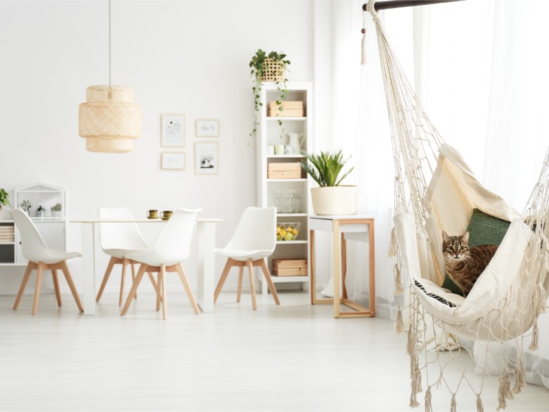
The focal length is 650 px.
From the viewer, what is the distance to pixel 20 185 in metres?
6.24

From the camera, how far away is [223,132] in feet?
21.5

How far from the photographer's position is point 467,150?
3940 millimetres

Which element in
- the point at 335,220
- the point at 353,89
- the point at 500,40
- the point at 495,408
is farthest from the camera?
the point at 353,89

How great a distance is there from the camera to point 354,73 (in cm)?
595

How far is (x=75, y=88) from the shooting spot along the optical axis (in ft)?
20.8

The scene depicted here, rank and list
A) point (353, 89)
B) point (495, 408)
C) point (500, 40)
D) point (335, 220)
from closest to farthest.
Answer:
1. point (495, 408)
2. point (500, 40)
3. point (335, 220)
4. point (353, 89)

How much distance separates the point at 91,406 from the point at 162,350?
107 centimetres

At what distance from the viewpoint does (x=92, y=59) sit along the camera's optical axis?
250 inches

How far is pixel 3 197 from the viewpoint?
601 centimetres

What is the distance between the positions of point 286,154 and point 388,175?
154 cm

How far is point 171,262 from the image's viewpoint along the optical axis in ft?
16.3

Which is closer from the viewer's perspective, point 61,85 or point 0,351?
point 0,351

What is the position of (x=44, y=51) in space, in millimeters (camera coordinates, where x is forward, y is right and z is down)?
(6304, -2248, -1512)

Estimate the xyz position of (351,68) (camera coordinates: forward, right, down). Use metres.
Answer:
(5.99, 0.71, -1.27)

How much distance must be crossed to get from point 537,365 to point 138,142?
14.5 ft

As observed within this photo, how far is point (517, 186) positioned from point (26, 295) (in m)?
4.64

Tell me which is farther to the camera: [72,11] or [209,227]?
[72,11]

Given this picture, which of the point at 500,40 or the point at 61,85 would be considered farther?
the point at 61,85

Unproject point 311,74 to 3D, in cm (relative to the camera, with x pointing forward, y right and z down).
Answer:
(665, 38, -134)

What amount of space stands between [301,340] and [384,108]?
77.1 inches

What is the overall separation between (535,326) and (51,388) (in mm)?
2139

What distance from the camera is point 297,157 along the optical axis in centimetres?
642
